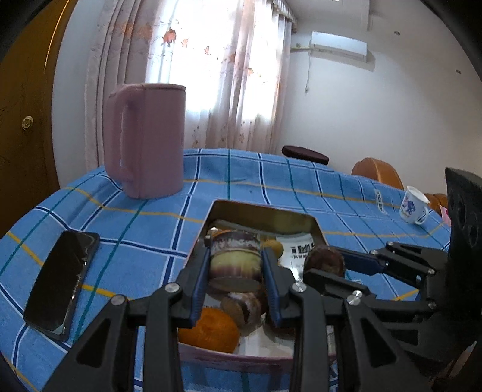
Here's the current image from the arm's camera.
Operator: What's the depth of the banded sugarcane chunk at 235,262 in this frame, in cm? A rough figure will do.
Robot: 10 centimetres
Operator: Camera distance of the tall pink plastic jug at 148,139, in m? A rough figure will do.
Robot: 0.27 metres
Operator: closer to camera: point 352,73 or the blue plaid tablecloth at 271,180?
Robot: the blue plaid tablecloth at 271,180
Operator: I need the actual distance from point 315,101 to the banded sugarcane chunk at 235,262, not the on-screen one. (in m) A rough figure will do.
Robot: 2.72 metres
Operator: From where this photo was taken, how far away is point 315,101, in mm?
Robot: 2089 millimetres
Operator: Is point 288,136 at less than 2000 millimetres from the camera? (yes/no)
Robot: no
